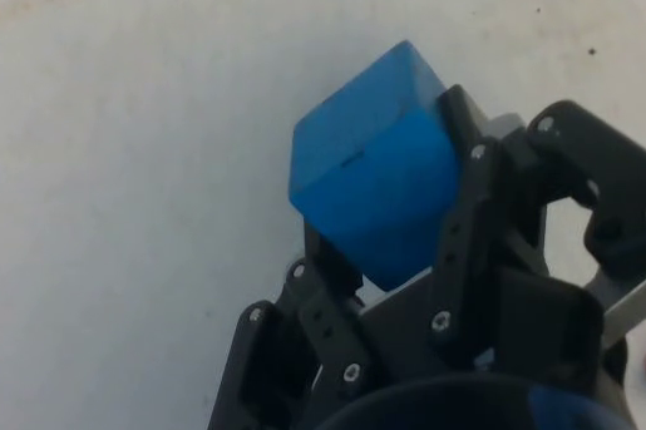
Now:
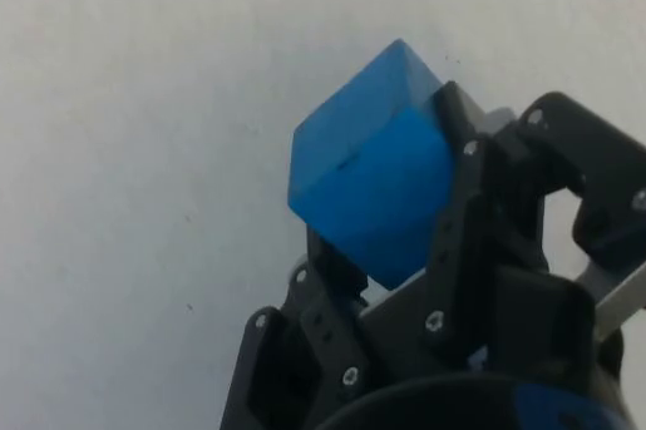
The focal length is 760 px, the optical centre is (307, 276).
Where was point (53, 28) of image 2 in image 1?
[74, 121]
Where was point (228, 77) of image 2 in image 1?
[264, 177]
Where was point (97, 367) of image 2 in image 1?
out of view
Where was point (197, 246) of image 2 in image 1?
[218, 342]
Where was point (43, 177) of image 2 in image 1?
[53, 271]
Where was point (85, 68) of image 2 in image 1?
[108, 163]
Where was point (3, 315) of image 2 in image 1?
out of view
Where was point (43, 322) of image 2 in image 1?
[43, 414]
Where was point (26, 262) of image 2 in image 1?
[29, 355]
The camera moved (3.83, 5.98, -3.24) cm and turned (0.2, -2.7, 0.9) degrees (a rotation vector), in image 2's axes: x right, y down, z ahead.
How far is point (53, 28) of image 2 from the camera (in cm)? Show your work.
Match in image 1: (74, 121)
Lens distortion: small
Without the rotation = (74, 121) rotated by (-0.2, 2.7, -0.9) degrees = (110, 129)
Disparity in y = 129 - 28 = 101 px
Pixels from centre = 129 - 276 = -147 px
Depth = (focal length · move down - pixels from centre · move ahead) / disparity = (760 · 5.98 - (-147) · (-3.24)) / 101 = (4544.8 - 476.28) / 101 = 4068.52 / 101 = 40.3 cm
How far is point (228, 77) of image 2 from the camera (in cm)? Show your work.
Match in image 1: (264, 177)
Lens distortion: small
Without the rotation = (264, 177) rotated by (-0.2, 2.7, -0.9) degrees = (298, 180)
Disparity in y = 180 - 77 = 103 px
Pixels from centre = 180 - 276 = -96 px
Depth = (focal length · move down - pixels from centre · move ahead) / disparity = (760 · 5.98 - (-96) · (-3.24)) / 103 = (4544.8 - 311.04) / 103 = 4233.76 / 103 = 41.1 cm
